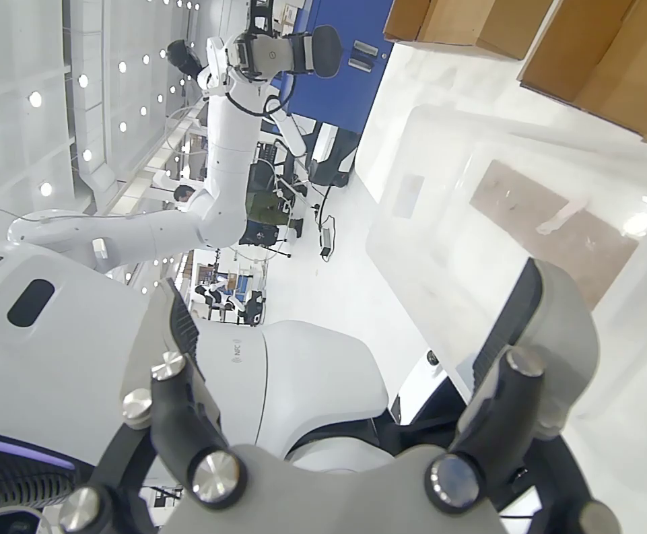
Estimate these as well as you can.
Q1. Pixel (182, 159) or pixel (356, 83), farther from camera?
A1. pixel (182, 159)

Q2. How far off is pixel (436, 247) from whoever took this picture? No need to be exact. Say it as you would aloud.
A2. four hundred forty millimetres

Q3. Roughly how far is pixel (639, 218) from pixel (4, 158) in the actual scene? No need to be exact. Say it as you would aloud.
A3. five thousand one hundred three millimetres

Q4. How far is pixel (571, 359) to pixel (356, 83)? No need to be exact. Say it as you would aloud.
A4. one thousand five hundred forty-seven millimetres

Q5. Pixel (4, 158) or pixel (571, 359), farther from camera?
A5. pixel (4, 158)

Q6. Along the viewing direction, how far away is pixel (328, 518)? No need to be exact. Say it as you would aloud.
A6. fifty-four millimetres

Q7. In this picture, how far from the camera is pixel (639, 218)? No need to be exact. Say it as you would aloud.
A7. two hundred twenty-four millimetres

